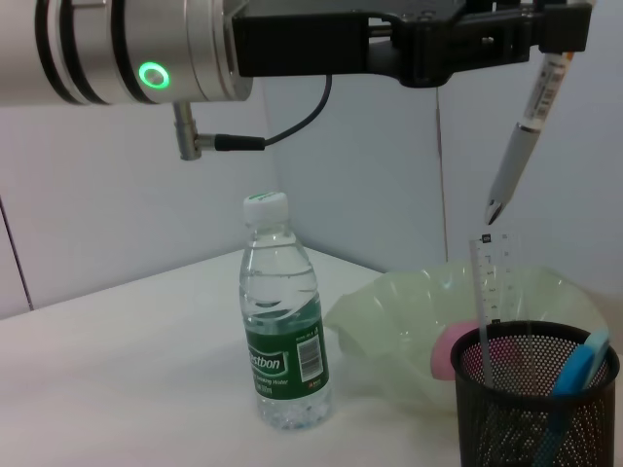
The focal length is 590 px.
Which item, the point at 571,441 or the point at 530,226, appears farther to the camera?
the point at 530,226

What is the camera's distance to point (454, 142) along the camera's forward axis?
1.950ft

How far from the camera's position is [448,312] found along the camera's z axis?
22.38 inches

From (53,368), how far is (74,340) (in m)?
0.066

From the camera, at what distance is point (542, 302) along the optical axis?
0.526 metres

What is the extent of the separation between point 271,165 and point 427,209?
14.25 inches

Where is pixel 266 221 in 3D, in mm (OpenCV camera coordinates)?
(-36, -10, 413)

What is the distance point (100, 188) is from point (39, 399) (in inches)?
13.46

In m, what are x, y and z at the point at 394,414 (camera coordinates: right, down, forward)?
(0.059, 0.137, 0.453)

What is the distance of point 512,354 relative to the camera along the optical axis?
0.347 metres

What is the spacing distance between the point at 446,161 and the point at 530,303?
169 mm

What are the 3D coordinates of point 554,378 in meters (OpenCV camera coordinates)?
(0.136, 0.083, 0.343)

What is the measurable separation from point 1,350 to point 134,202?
0.264 m

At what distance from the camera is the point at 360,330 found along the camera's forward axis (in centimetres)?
52.3

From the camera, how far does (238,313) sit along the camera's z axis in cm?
68.8

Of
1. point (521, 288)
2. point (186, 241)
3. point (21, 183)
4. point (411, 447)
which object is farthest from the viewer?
point (186, 241)

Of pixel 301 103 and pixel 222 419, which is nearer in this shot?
pixel 222 419

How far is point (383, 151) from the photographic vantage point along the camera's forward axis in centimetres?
69.6

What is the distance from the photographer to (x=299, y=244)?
1.422ft

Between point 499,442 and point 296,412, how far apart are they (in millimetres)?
186

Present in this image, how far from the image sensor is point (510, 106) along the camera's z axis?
20.66 inches

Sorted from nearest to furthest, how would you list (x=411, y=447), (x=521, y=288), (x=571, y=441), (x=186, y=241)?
(x=571, y=441) → (x=411, y=447) → (x=521, y=288) → (x=186, y=241)

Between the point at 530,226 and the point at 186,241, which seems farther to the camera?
the point at 186,241
